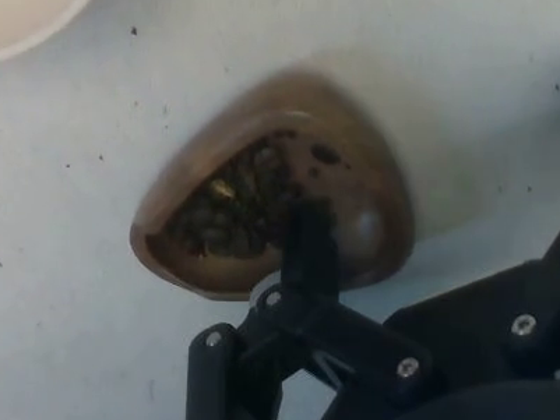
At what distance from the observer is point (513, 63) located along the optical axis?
0.827ft

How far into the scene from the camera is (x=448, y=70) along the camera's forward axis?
25.6 cm

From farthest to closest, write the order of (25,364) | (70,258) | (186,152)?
(25,364) → (70,258) → (186,152)

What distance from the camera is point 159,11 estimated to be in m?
0.258

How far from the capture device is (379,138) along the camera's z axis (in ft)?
0.896

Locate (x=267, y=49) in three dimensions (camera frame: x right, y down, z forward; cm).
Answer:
(-0.4, -4.8, 26.1)

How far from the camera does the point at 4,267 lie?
1.089 feet

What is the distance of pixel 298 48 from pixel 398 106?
3.6 cm

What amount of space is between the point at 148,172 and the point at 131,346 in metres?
0.090

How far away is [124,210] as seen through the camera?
0.307 meters

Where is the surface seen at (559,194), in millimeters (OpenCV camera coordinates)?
(93, -5, 278)

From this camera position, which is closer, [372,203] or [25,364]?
[372,203]

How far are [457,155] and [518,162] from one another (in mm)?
20

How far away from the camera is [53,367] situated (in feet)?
1.198

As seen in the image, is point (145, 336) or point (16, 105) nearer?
point (16, 105)

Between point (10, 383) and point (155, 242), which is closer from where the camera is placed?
point (155, 242)

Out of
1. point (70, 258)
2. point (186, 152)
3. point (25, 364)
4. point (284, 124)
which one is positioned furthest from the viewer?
point (25, 364)

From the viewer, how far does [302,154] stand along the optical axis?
270 mm

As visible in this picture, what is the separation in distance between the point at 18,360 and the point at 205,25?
18.1cm

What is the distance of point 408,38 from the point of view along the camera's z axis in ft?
0.827

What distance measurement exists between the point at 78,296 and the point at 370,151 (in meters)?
0.140

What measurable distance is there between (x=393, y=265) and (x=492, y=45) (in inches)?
3.06

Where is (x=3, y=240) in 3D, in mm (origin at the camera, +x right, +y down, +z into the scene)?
(-102, 12, 323)
